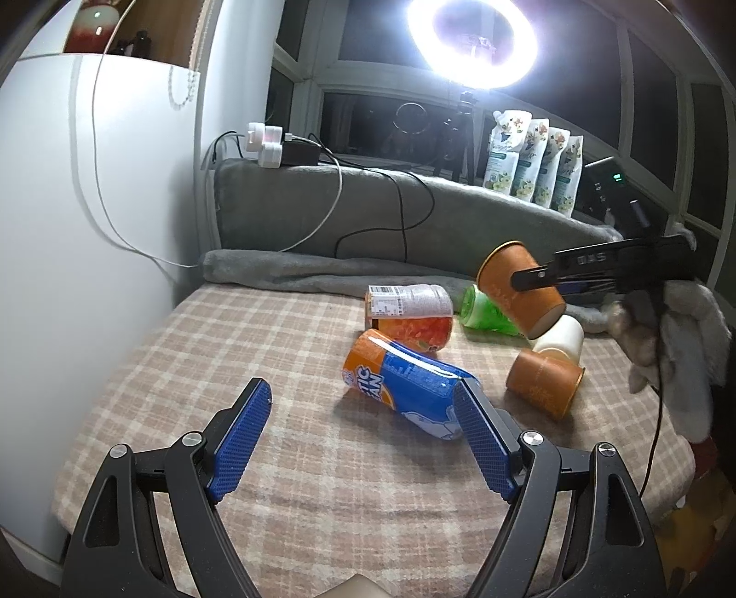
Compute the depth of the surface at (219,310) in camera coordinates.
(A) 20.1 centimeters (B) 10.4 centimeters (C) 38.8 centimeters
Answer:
C
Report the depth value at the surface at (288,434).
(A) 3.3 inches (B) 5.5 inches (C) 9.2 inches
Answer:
C
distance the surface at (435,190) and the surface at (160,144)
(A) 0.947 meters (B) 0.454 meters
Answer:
B
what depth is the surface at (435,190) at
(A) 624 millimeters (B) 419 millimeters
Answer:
B
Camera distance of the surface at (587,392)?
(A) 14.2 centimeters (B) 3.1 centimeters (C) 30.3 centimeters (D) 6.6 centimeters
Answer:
C
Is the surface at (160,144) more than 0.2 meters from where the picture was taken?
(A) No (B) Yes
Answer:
B
